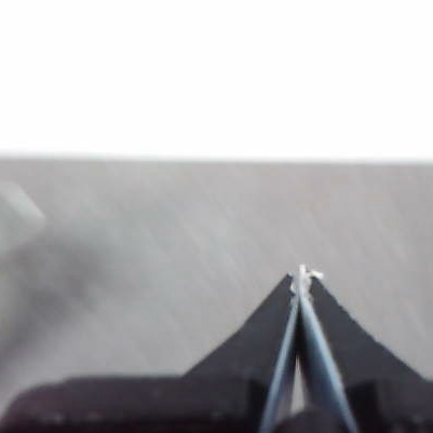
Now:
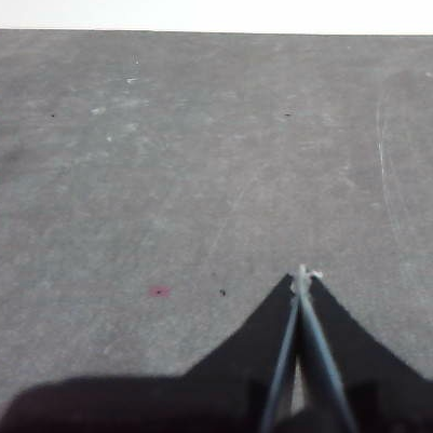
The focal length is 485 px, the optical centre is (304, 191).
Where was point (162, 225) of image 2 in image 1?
hidden
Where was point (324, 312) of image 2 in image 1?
on the gripper
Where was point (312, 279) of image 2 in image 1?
on the gripper
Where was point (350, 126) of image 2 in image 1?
[424, 260]
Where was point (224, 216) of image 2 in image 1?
hidden
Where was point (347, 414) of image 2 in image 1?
on the gripper
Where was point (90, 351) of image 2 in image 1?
out of view
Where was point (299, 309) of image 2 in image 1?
on the gripper
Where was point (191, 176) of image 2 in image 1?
hidden
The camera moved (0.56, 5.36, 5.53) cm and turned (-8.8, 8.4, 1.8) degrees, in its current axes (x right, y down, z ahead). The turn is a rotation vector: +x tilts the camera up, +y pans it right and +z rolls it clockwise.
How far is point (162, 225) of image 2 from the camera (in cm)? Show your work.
Match in image 1: hidden, so can't triangulate
Depth ≈ 34.1 cm
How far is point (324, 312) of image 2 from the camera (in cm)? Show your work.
Match in image 1: it moves with the camera, so can't triangulate
Depth ≈ 10.4 cm
